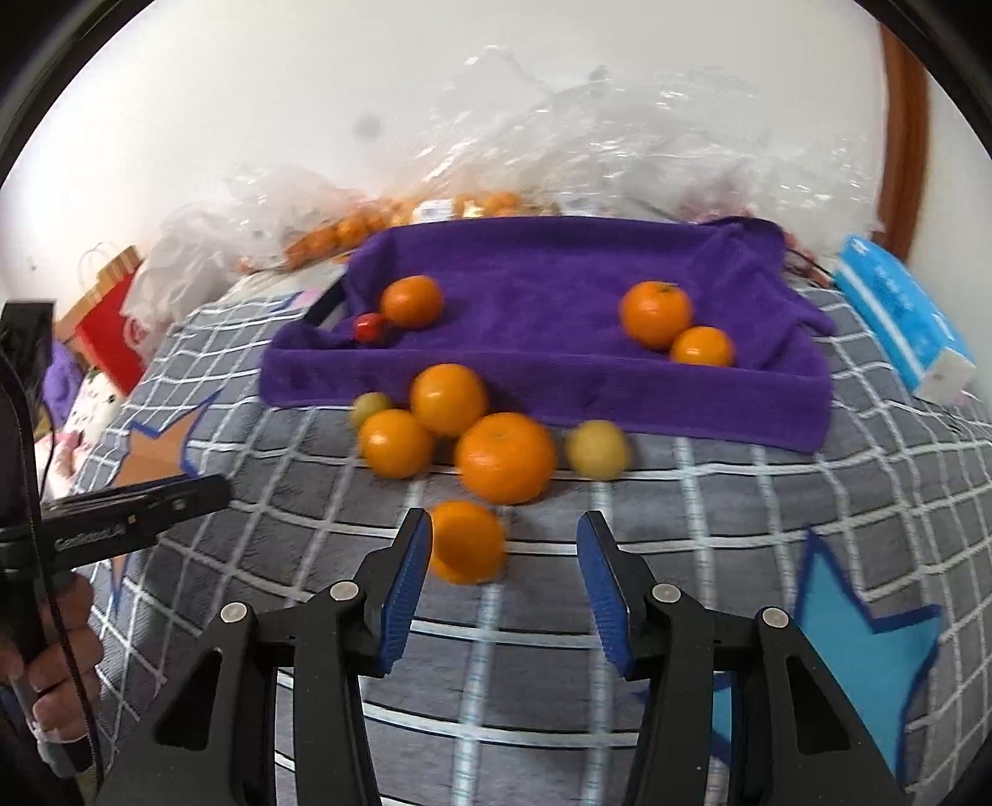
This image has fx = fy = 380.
1. Estimate the orange seen at 504,457's real width, not how big it looks in the image. [cm]
4.2 cm
2. distance camera the orange seen at 504,457
[cm]
15.0 cm
3. What is the distance between the camera and the purple towel seen at 532,289? [cm]
27.6 cm
4. I'd like the distance from the camera to the small red fruit seen at 370,325. [cm]
23.5 cm
